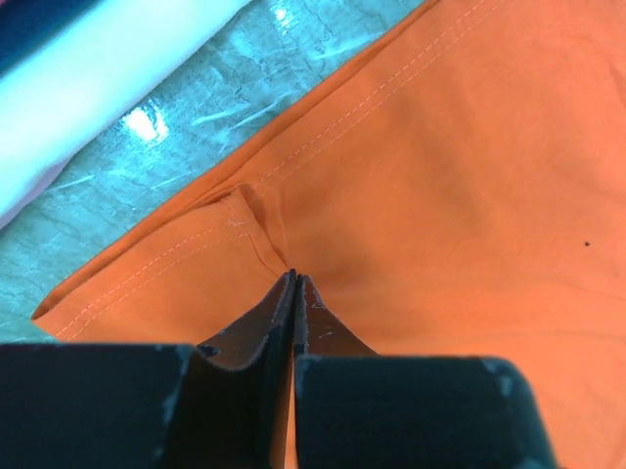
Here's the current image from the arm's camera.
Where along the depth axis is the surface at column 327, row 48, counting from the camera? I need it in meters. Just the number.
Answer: 0.153
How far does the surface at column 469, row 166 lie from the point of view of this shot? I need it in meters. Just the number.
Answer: 0.188
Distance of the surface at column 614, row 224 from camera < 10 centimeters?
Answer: no
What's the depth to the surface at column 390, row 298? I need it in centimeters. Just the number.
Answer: 21.7
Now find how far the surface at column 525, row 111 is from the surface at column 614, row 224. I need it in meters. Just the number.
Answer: 0.102
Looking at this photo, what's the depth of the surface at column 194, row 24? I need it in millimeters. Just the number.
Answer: 118
